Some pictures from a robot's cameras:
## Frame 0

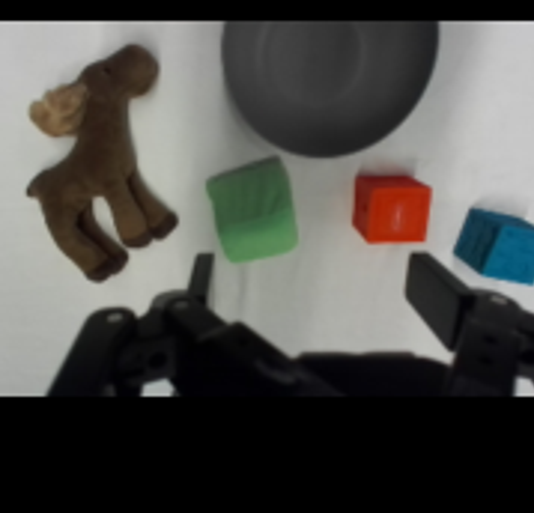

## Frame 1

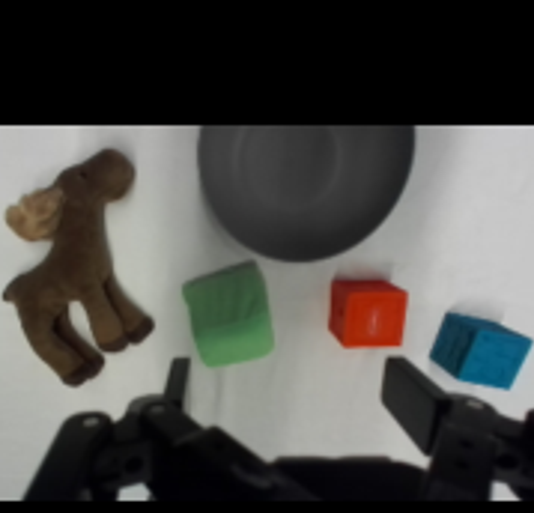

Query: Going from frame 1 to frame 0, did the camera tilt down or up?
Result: down
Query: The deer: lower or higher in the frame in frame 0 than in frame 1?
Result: higher
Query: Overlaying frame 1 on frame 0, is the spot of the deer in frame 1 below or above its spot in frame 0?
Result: below
